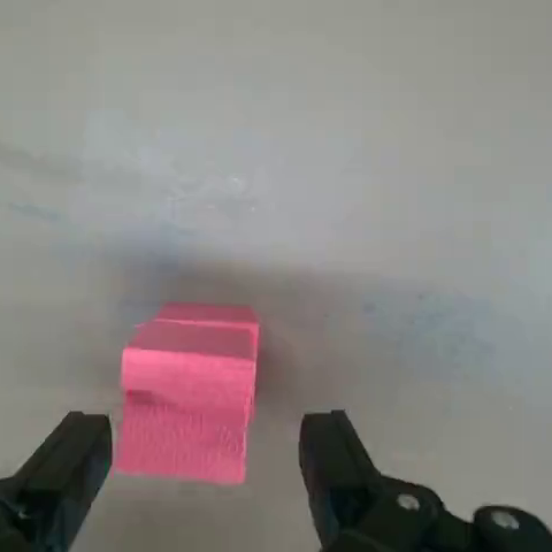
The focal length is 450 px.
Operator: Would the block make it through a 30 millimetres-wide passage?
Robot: No.
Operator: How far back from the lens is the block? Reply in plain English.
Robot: I'd say 198 millimetres.
